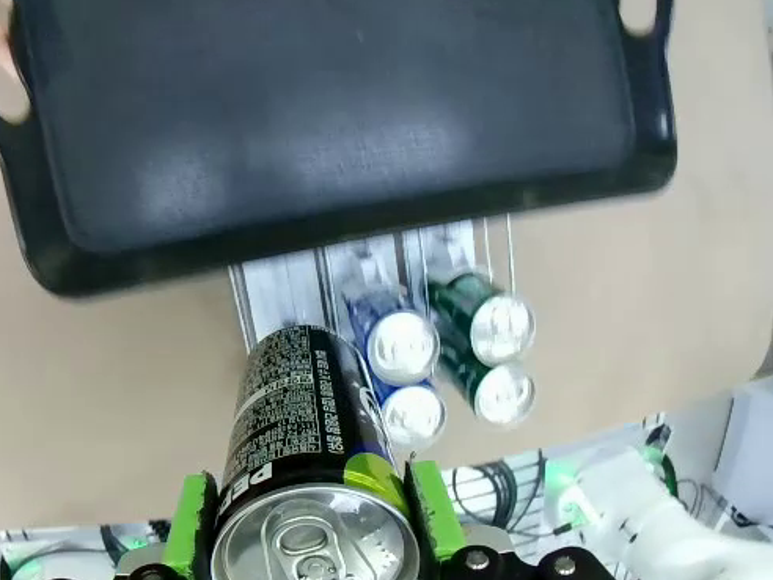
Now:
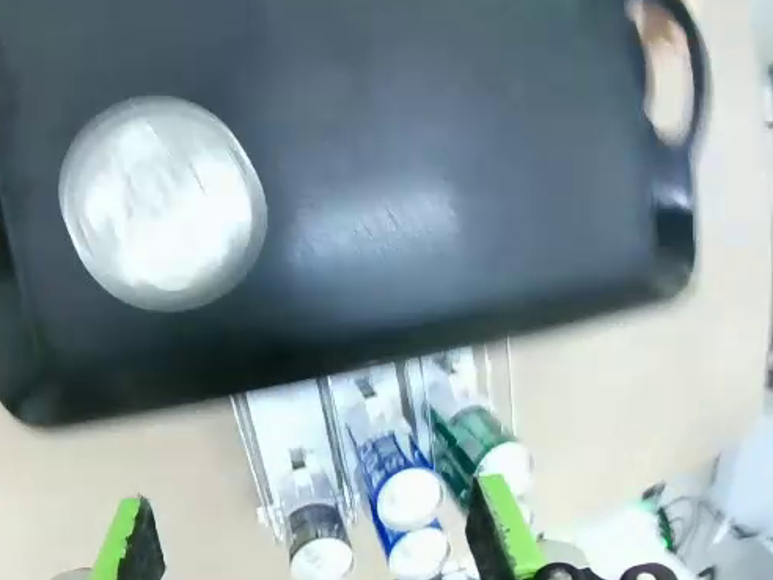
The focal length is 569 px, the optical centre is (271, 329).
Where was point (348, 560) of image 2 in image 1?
hidden
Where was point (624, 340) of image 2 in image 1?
[629, 244]
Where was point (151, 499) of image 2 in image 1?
[139, 367]
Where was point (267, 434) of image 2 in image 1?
[261, 299]
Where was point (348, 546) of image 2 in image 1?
hidden
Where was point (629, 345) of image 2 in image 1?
[634, 250]
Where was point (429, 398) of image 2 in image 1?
[428, 273]
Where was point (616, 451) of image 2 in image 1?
[621, 365]
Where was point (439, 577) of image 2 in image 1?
hidden
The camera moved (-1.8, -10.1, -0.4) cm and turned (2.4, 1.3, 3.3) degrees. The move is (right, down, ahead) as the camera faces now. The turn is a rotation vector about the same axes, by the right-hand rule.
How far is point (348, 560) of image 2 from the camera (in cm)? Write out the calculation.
Match in image 1: hidden, so can't triangulate
Depth ≈ 42.6 cm
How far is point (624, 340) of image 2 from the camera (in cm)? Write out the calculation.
Match in image 1: (629, 244)
Lens distortion: too large to triangulate
Depth ≈ 53.3 cm
